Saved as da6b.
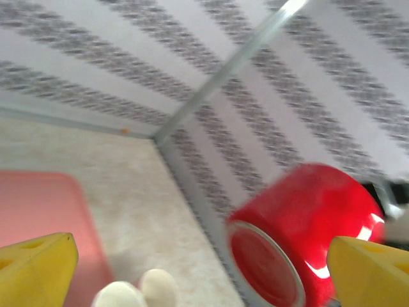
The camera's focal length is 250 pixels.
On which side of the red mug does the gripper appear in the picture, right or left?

Left

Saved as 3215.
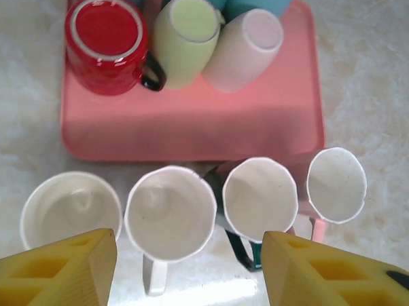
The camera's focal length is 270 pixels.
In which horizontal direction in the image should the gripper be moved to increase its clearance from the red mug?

Right

